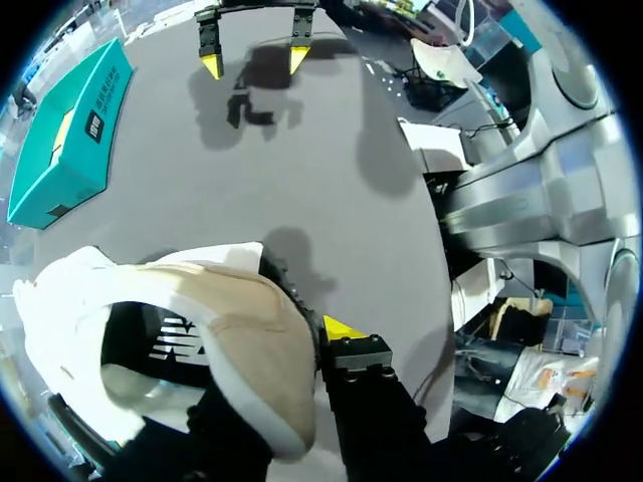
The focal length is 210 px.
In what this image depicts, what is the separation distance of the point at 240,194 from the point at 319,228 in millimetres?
132

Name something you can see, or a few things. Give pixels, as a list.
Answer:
- shoe (216, 336)

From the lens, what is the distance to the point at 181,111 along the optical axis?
0.950ft

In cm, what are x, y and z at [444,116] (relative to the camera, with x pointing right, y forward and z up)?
(71.5, 86.0, 67.7)

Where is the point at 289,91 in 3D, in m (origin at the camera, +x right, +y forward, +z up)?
(-0.048, 0.342, 0.291)

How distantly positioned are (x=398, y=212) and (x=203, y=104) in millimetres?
419

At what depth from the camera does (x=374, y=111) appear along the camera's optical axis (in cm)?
38.0

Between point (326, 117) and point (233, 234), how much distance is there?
0.267 meters

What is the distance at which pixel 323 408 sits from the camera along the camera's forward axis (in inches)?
11.41

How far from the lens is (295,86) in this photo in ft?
1.137

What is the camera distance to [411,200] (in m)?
0.373

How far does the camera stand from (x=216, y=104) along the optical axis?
0.307 metres

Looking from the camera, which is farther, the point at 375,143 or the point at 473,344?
the point at 473,344

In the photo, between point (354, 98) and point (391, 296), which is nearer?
point (391, 296)

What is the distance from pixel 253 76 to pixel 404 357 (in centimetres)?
63.5

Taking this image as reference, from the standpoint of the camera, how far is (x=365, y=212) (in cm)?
34.6

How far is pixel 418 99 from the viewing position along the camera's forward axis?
1.462 m
